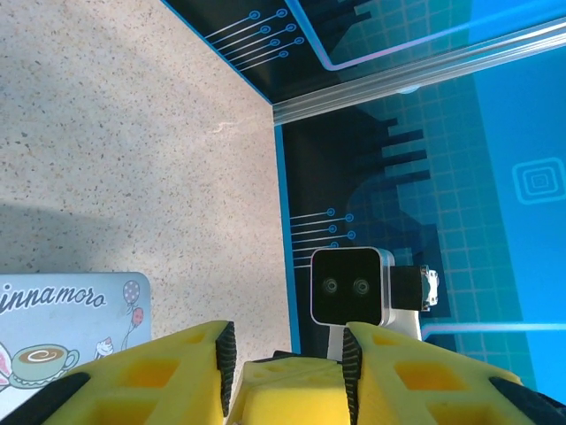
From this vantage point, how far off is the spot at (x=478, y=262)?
623 millimeters
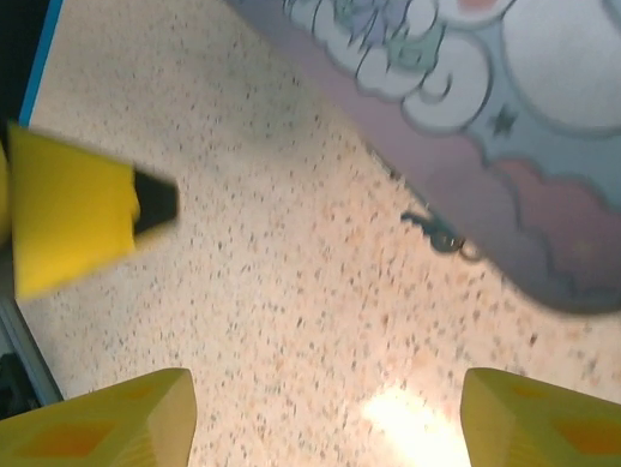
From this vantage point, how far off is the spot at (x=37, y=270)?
149 millimeters
